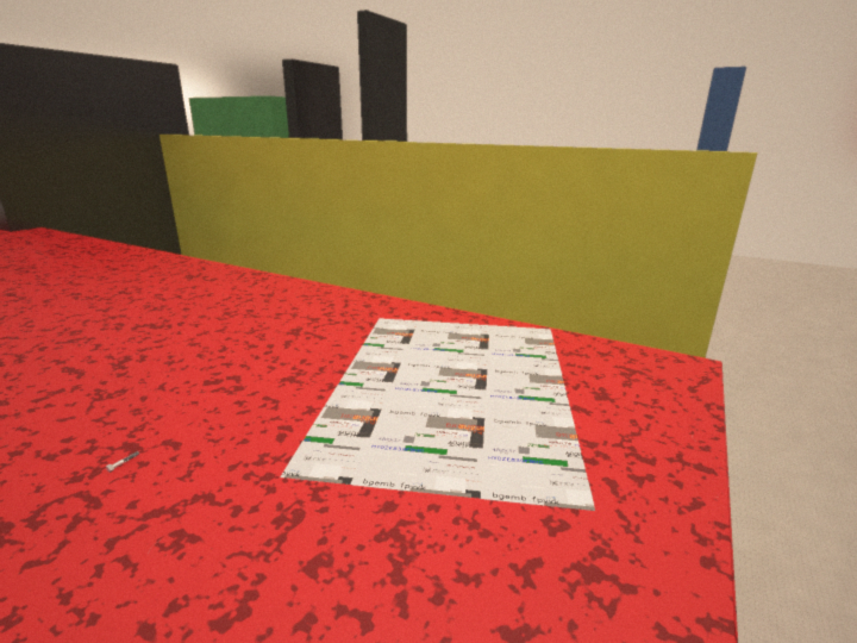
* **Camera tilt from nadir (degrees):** 68 deg
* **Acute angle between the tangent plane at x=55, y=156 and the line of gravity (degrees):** 0 deg
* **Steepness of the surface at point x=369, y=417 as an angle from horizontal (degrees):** 0 deg
